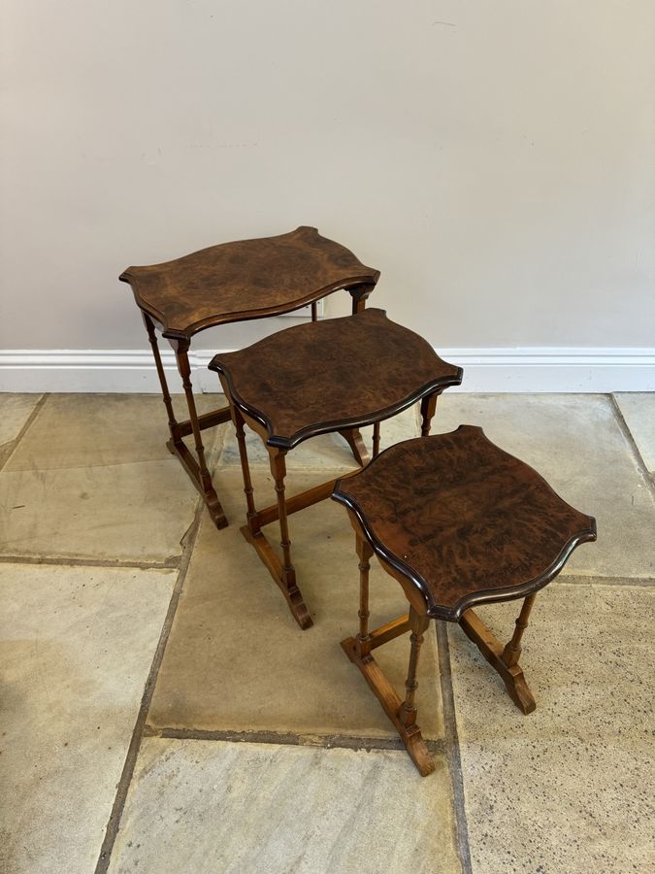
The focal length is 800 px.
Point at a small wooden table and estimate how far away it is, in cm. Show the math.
Position in the image: (455, 554)
Edges: (414, 763), (481, 431)
Apparent size = sqrt((481 - 414)**2 + (763 - 431)**2) = 339 px
Physical size ~ 50.4 cm
Depth = focal length * physical size / apparent size = 800 * 50.4 / 339 = 118.9 cm
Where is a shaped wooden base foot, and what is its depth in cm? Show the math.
Position in the image: (390, 704)
Edges: (351, 638), (431, 772)
Apparent size = sqrt((431 - 351)**2 + (772 - 638)**2) = 156 px
Physical size ~ 26.3 cm
Depth = focal length * physical size / apparent size = 800 * 26.3 / 156 = 134.9 cm
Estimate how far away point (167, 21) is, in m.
1.613
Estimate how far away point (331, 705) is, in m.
1.376
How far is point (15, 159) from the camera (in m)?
1.798
